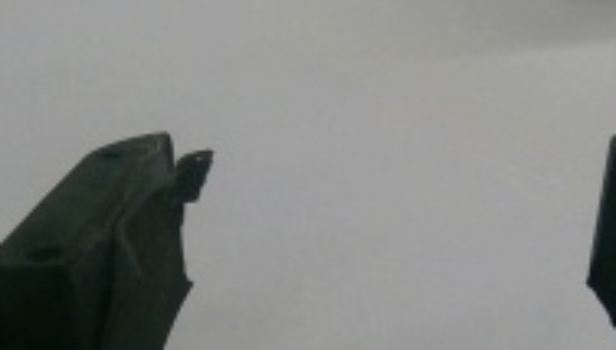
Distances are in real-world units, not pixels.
Distance between the spot at [588, 188] and the spot at [460, 237] please
Roughly is fine.

0.05 metres

Give the depth of the spot at [486, 27] relative to the camera. Roughly is fine.

0.27 metres

the depth at the spot at [427, 263]? Roughly is fine.

0.18 metres

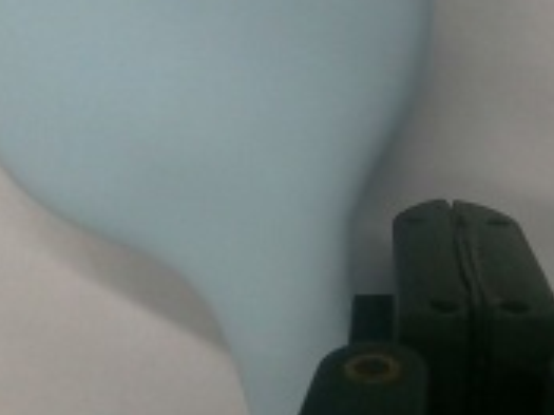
Distance between the spot at [125, 407] and the spot at [542, 150] please
Roughly is fine.

0.09 metres

Give the depth of the spot at [99, 30] relative to the camera. Roughly is fine.

0.09 metres

the depth at the spot at [542, 150]? Roughly is fine.

0.12 metres

